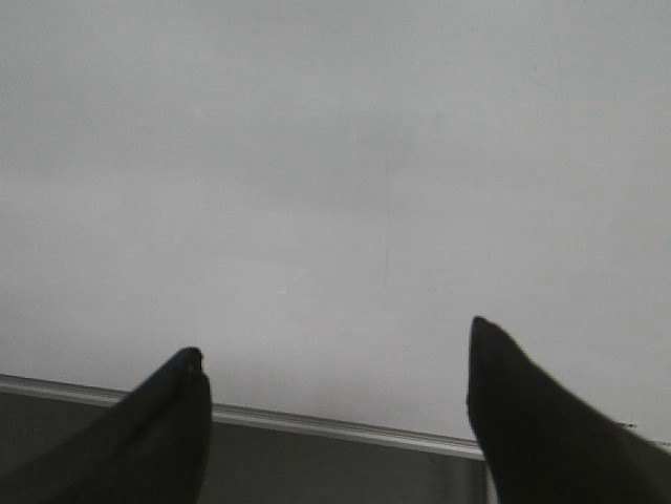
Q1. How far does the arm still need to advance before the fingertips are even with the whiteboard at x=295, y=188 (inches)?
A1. Approximately 8.8 in.

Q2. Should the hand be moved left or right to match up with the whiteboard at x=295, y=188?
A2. Left.

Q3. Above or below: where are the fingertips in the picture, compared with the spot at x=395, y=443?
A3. Above.

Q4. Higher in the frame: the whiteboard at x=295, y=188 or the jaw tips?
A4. The whiteboard at x=295, y=188.

